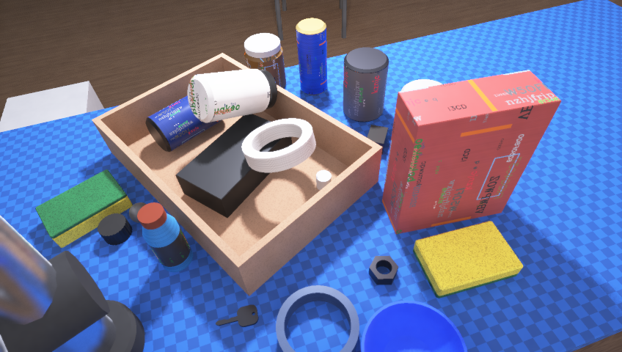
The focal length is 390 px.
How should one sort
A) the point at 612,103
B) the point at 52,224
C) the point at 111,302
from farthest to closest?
the point at 612,103, the point at 52,224, the point at 111,302

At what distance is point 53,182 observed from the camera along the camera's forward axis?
0.640 m

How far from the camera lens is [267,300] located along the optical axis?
0.490m

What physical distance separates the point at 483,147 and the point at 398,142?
0.094m

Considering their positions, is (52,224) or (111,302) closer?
(111,302)

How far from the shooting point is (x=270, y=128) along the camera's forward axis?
0.594 metres

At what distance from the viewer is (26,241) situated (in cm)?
32.4

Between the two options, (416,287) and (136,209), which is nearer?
(416,287)

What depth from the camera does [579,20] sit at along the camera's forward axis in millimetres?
905

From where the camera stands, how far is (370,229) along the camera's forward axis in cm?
55.3

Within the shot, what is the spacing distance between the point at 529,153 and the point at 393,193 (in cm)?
16.8

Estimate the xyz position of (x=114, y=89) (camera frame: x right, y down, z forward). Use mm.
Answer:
(-1060, -470, 2113)

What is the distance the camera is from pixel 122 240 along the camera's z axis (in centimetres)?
55.4

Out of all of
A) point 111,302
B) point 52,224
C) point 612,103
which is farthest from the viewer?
point 612,103

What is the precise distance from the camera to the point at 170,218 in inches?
18.78

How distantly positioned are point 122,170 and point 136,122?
8.8 cm

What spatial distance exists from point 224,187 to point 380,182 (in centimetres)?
23.8

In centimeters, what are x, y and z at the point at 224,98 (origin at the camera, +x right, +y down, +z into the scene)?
(-12.7, -11.3, 57.2)

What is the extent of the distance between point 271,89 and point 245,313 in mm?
347

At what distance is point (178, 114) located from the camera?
0.640 metres

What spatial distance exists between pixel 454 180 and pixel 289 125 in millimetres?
250

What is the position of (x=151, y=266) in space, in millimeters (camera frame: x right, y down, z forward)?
(-216, 123, 529)
